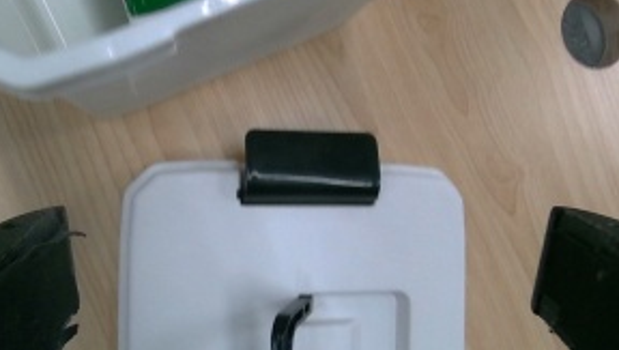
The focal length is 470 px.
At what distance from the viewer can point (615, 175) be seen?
312 millimetres

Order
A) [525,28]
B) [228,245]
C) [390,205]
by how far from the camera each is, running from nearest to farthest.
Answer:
[228,245] → [390,205] → [525,28]

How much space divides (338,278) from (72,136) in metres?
0.153

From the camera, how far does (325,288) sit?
0.760 ft

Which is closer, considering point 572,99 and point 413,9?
point 413,9

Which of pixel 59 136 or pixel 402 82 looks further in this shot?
pixel 402 82

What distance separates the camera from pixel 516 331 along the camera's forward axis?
0.949 ft

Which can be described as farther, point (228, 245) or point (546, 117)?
point (546, 117)

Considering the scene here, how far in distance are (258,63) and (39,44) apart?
11.1 cm

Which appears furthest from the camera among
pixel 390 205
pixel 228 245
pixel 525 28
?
pixel 525 28

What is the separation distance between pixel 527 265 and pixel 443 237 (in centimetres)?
7.9

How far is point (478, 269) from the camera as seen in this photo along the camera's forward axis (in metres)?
0.284

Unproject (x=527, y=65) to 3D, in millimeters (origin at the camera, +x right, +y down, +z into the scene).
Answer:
(131, -66, 299)

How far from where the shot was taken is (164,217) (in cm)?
21.2

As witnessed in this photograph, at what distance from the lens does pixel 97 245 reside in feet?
0.750

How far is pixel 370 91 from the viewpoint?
272 millimetres

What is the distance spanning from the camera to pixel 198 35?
0.136 meters

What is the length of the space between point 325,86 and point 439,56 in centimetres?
7.2

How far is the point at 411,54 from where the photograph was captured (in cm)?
27.9

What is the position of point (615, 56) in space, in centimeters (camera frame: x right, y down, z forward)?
(19.2, -7.4, 31.6)

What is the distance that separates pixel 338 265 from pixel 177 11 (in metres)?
0.153

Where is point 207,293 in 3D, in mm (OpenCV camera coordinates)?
(-49, 56, 216)

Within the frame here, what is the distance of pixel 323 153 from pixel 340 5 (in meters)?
0.066
